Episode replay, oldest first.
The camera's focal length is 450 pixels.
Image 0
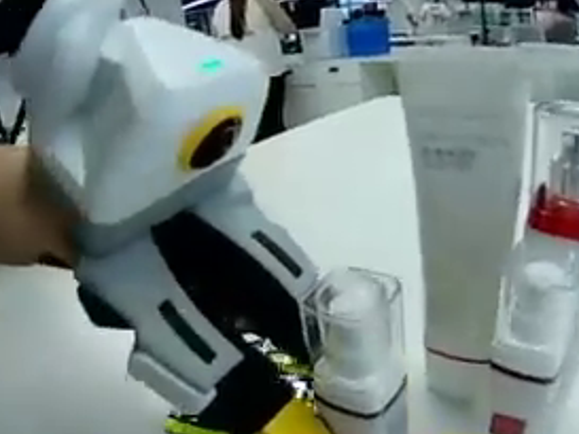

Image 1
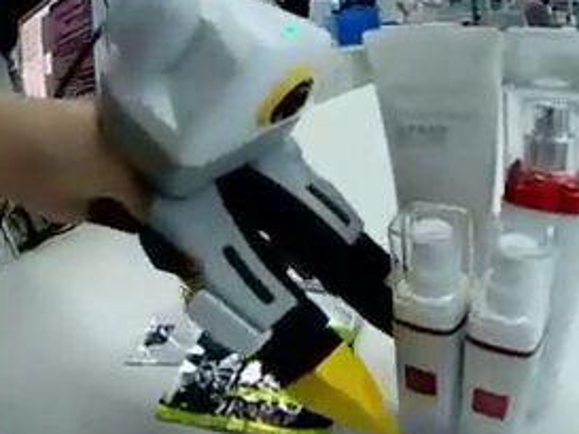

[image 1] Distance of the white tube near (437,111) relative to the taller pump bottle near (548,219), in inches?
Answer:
2.5
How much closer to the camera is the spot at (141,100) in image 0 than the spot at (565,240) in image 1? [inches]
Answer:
1.3
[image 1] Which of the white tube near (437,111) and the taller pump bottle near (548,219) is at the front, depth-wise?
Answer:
taller pump bottle
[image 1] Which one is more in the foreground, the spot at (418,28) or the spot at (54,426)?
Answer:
spot at (418,28)
